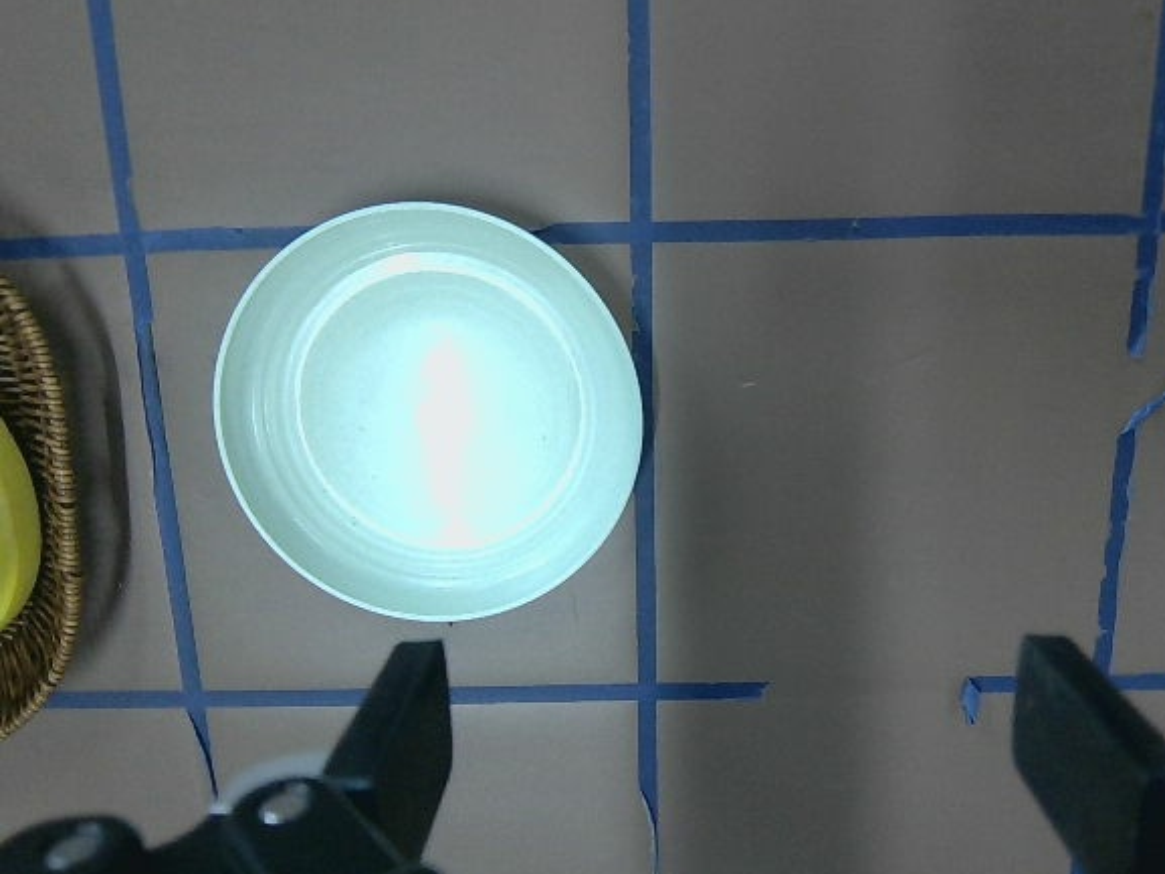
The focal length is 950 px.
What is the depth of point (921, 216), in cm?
44.1
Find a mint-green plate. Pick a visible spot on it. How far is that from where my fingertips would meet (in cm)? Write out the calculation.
Where the fingertips would meet: pixel (730, 661), depth ≈ 15.9 cm
Mint-green plate: pixel (429, 410), depth ≈ 45.5 cm
Ahead = object depth - fingertip depth = 45.5 - 15.9 = 29.6 cm
Right of the fingertips ≈ -12.4 cm
Down from the fingertips ≈ -4.9 cm
Straight-line distance = sqrt(ahead^2 + right^2 + down^2) = sqrt(29.6^2 + (-12.4)^2 + (-4.9)^2) = 32.5 cm
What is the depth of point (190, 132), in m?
0.428
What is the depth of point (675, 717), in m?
0.501
